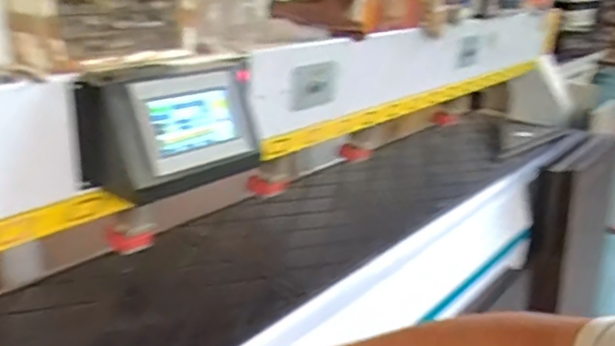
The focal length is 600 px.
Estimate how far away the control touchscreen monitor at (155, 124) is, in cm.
103.0
